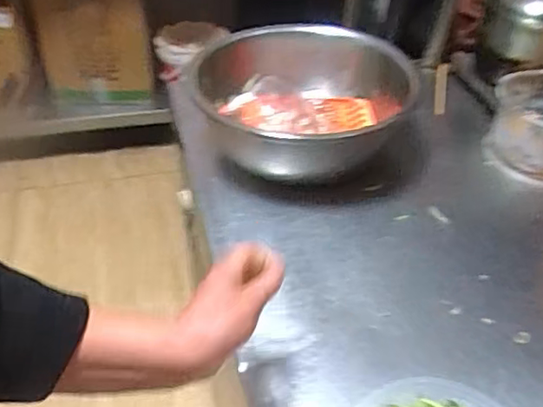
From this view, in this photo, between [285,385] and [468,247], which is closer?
[285,385]

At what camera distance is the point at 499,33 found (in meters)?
1.041

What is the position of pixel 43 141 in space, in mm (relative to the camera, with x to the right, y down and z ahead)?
(-864, -232, 2267)

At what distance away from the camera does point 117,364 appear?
421 mm

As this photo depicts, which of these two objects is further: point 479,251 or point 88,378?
point 479,251

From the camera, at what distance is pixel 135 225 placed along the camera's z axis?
6.552 feet

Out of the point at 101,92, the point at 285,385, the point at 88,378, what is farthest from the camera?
the point at 101,92

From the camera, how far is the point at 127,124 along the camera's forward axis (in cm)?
222.0

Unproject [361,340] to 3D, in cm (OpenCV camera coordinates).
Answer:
(9.9, 15.1, 63.9)

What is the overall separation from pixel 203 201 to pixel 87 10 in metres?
1.370

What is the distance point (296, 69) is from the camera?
39.40 inches

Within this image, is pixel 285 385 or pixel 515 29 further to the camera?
pixel 515 29

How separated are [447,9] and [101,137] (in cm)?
153.8

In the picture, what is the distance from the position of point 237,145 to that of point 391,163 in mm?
221

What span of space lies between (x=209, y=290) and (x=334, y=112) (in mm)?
558

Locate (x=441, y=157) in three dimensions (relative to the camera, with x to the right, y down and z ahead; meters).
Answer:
(0.280, -0.075, 0.971)

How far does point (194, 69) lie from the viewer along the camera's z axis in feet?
3.067

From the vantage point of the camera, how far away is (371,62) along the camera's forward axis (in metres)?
0.976

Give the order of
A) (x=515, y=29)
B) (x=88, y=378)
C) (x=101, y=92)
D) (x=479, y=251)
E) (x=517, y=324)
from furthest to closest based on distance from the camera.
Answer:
1. (x=101, y=92)
2. (x=515, y=29)
3. (x=479, y=251)
4. (x=517, y=324)
5. (x=88, y=378)

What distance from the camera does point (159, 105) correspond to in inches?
84.56

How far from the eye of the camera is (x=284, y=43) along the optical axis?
987 mm

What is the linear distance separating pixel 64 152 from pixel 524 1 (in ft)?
5.781

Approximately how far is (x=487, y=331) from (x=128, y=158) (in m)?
1.712
